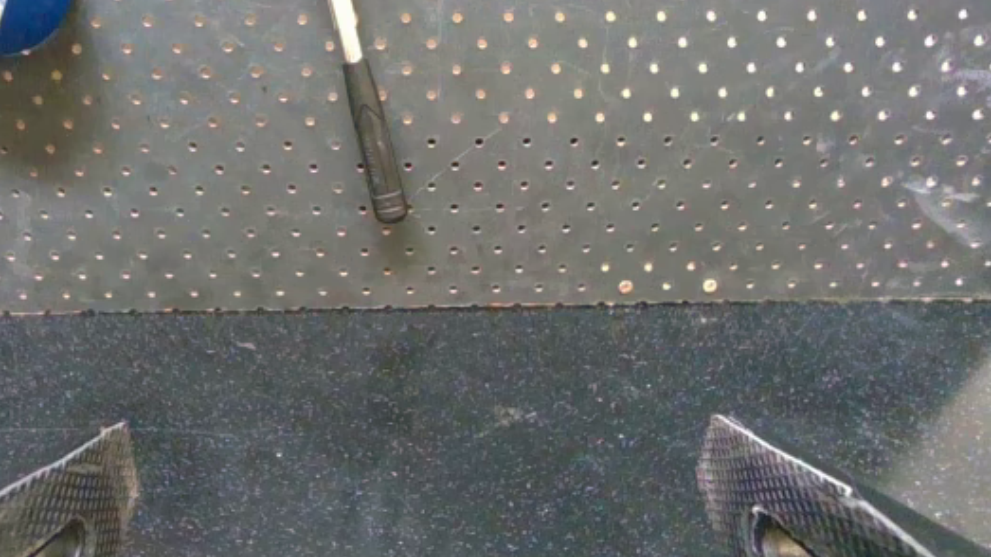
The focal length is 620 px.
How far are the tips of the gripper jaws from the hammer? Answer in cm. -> 24.4 cm
